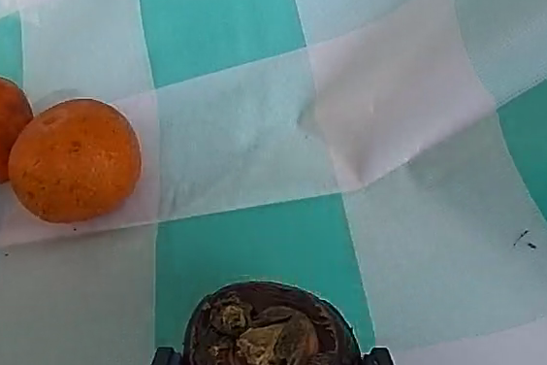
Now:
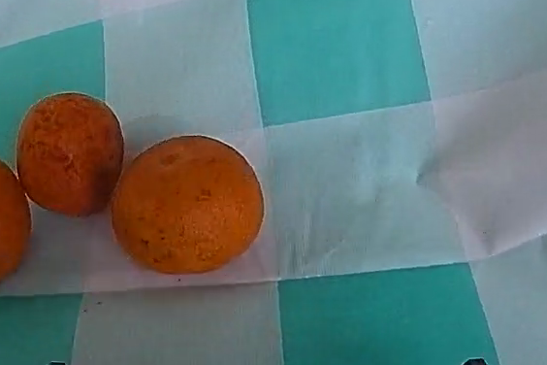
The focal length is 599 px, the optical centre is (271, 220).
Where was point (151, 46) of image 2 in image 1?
[60, 28]
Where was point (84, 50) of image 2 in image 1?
[5, 40]
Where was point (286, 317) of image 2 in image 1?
[162, 255]
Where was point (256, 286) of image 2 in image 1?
[139, 229]
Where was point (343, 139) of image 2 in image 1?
[227, 92]
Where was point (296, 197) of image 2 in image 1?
[182, 148]
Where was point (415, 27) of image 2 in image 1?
out of view
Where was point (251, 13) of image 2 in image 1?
out of view
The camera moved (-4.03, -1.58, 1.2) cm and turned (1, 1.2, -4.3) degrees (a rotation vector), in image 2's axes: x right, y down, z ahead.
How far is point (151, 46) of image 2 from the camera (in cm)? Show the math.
In image 1: (60, 28)
Lens distortion: too large to triangulate
Depth by eye: about 21.1 cm
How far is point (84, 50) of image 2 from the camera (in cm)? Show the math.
In image 1: (5, 40)
Lens distortion: too large to triangulate
Depth by eye: about 21.6 cm
